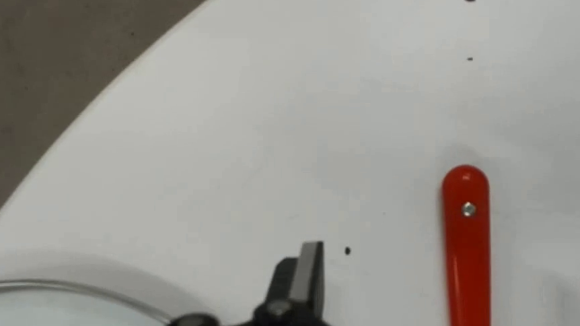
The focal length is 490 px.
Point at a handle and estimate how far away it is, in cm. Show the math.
Location: (465, 182)
Opposite edges: (447, 268), (490, 266)
Span in the image = √((490 − 447)² + (268 − 266)²) = 43 px
Actual span ≈ 1.7 cm
Distance from the camera = focal length × actual span / span in the image = 490 × 1.7 / 43 = 19.4 cm
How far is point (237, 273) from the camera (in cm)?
20.5
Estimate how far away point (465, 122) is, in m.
0.194
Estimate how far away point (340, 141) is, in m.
0.199
